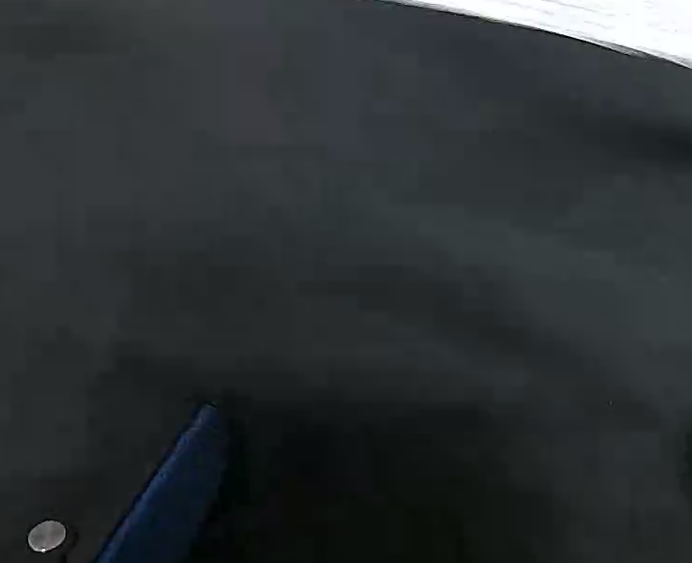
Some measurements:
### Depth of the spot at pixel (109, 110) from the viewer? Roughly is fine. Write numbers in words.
Sixteen centimetres

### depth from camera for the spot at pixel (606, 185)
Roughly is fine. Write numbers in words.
Thirteen centimetres

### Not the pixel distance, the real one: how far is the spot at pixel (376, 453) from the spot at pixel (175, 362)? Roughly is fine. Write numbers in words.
Five centimetres

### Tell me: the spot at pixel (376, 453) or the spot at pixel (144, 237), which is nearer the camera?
The spot at pixel (376, 453)

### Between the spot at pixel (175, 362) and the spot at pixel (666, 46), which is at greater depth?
The spot at pixel (666, 46)

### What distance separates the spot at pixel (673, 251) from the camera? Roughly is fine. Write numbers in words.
Twelve centimetres

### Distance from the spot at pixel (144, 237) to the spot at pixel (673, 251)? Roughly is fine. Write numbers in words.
Thirteen centimetres

